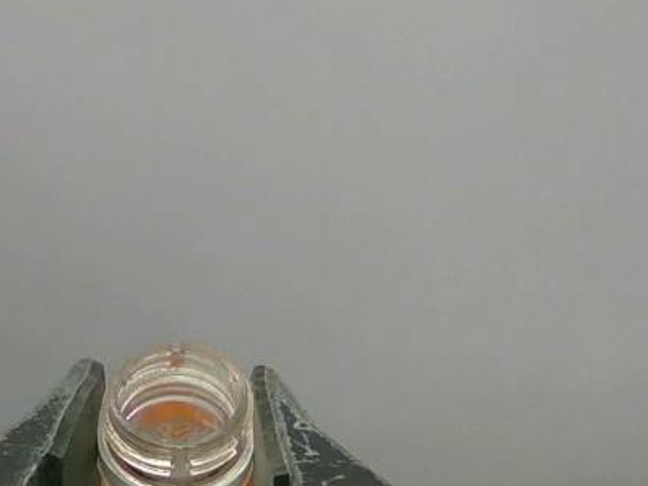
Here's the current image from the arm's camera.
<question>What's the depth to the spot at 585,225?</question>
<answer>56.3 cm.</answer>
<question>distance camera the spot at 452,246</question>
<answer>53.0 cm.</answer>
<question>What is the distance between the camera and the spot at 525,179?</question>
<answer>52.8 cm.</answer>
